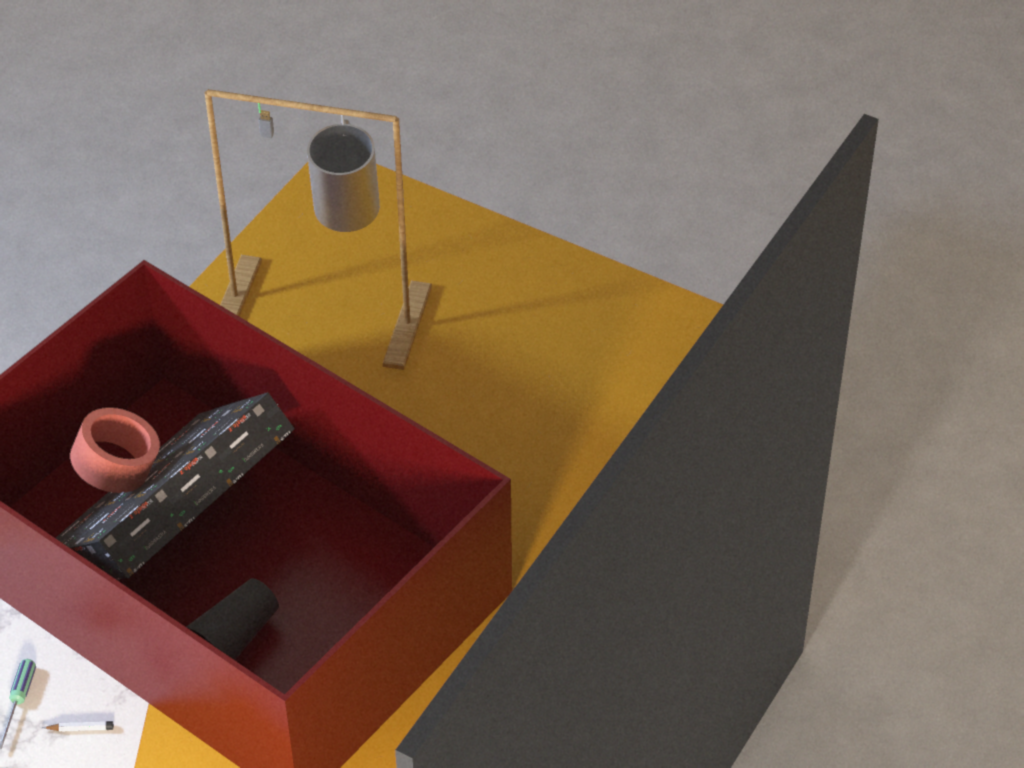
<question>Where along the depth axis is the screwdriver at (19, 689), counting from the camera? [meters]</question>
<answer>around 2.86 m</answer>
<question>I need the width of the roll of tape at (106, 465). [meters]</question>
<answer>around 0.10 m</answer>
